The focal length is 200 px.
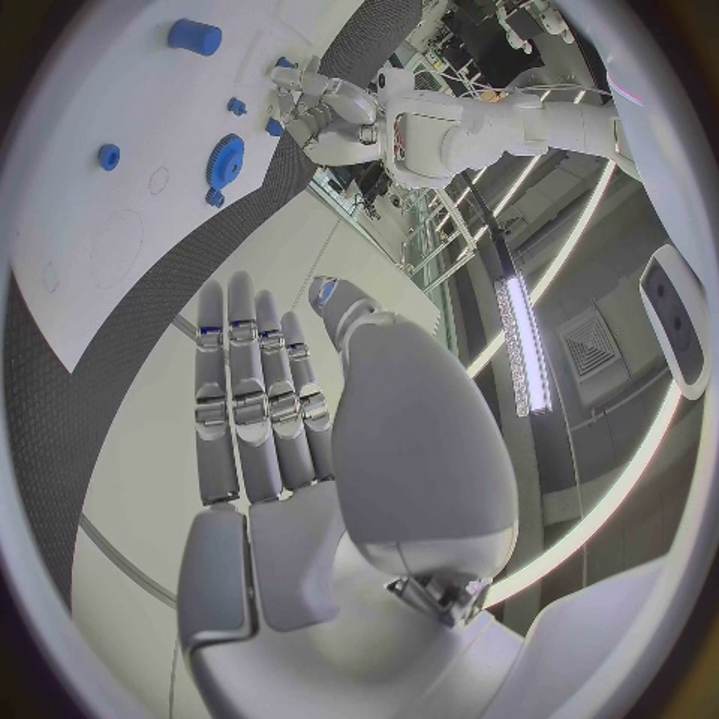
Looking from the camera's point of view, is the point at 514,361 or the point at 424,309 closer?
the point at 514,361

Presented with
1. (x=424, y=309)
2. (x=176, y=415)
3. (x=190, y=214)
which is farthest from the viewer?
(x=424, y=309)

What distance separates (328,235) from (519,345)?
1180 mm

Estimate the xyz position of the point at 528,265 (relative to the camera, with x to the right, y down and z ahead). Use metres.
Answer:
(2.702, -1.154, 2.317)

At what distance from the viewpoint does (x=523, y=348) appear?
495 millimetres

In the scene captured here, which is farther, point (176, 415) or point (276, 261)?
point (276, 261)

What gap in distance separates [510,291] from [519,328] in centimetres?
11.0

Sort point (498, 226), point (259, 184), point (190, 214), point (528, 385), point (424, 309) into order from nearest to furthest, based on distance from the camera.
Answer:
point (190, 214) → point (259, 184) → point (528, 385) → point (498, 226) → point (424, 309)

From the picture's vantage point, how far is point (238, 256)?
95.1 cm

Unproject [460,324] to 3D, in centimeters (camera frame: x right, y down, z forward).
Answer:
(155.0, -40.2, 267.3)

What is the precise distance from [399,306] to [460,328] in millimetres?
1773

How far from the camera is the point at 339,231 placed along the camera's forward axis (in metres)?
1.224

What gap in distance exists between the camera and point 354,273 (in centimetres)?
126.6

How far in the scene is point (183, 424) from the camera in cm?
71.1

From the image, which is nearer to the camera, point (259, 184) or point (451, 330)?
point (259, 184)

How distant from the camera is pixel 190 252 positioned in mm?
244

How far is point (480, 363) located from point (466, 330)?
1260 mm

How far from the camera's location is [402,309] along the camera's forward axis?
1340 mm

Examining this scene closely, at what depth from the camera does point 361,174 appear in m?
1.606

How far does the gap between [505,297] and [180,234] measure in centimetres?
82.6

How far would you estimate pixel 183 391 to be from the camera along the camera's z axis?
71.0 centimetres

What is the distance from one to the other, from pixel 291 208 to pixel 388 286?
2.442 feet

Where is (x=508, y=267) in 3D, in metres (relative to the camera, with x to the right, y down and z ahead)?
(0.536, -0.254, 0.552)
